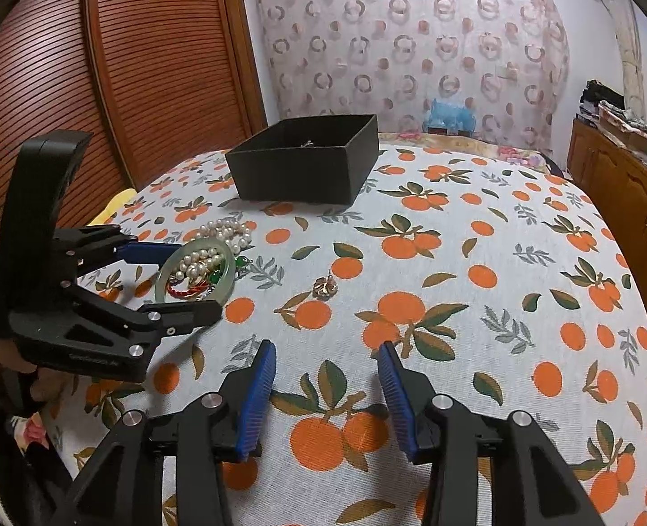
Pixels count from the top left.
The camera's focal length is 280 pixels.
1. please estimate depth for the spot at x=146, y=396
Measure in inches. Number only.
5.2
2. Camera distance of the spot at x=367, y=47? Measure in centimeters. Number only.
154.0
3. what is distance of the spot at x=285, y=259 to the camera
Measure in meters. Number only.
0.205
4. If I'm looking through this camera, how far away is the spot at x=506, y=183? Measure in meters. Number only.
0.253
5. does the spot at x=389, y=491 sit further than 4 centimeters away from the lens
Yep
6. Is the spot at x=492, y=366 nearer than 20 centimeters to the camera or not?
Yep
